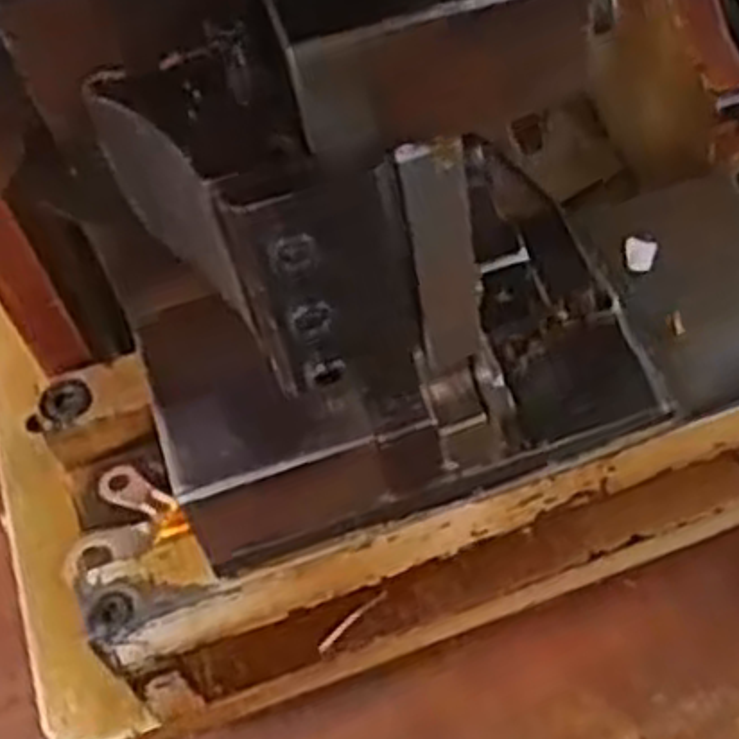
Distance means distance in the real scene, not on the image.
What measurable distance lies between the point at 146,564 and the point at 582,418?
0.414ft

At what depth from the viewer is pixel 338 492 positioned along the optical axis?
32.4cm

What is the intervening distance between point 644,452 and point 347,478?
90mm

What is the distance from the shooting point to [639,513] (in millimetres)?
405

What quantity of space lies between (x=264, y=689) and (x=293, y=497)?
9.9 centimetres

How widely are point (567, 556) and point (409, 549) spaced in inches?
2.92

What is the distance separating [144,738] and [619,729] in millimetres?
147

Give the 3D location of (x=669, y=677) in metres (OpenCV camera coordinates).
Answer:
(0.098, 0.101, 0.389)

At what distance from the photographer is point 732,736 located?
0.375m

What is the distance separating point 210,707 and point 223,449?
0.387 ft

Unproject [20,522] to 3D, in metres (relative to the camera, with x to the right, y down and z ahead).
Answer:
(-0.115, 0.052, 0.434)

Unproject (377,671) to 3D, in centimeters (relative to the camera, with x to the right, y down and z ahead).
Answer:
(0.4, 9.7, 39.5)

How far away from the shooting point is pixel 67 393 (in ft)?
1.240

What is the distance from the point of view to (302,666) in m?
0.392

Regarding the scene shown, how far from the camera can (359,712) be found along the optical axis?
393 millimetres

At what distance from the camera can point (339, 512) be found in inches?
13.01

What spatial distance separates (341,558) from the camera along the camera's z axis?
34.2 cm

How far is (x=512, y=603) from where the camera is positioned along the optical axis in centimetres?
40.1
